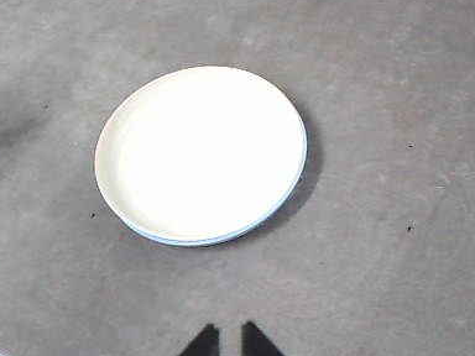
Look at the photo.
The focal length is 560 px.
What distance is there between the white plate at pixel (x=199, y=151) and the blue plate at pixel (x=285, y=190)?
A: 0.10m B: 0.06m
A
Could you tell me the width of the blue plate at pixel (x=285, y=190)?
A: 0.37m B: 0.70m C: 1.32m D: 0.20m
D
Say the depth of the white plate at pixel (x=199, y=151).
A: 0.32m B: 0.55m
B
